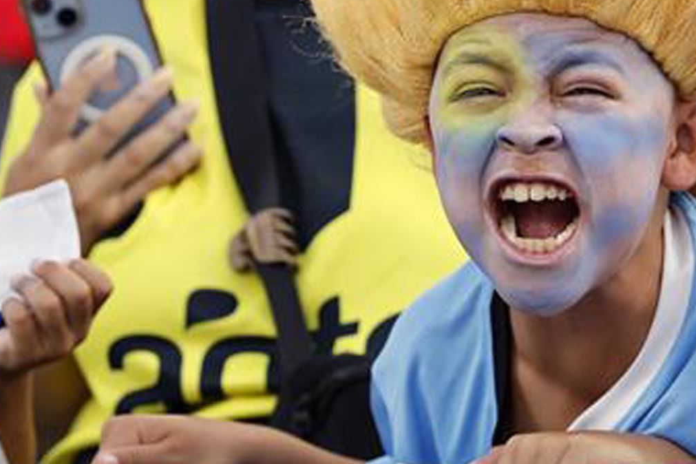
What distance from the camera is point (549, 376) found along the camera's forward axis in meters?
6.71

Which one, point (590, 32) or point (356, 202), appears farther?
point (356, 202)

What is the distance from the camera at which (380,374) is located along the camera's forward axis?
7.14 metres

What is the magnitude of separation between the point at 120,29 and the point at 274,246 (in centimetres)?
51

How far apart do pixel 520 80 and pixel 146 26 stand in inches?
75.6

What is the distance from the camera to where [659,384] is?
6482 mm

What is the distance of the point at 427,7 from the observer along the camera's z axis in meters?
6.54

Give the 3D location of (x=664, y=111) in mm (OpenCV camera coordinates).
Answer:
(318, -121, 6487)

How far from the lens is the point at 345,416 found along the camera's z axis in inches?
295

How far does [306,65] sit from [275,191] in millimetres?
266

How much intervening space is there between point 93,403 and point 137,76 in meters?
0.42

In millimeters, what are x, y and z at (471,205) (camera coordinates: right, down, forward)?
(122, -26, 6386)

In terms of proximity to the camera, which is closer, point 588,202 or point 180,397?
point 588,202

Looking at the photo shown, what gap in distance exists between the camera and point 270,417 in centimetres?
772

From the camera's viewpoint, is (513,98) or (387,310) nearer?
(513,98)

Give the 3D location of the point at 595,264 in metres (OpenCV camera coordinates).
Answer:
(0.24, 0.03, 6.39)

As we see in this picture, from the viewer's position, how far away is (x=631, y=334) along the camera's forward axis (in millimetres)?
6622

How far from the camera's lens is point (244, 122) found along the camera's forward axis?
26.6 feet

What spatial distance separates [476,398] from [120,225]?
1.42 meters

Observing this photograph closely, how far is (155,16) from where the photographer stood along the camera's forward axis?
8370mm

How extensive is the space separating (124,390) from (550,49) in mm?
1726
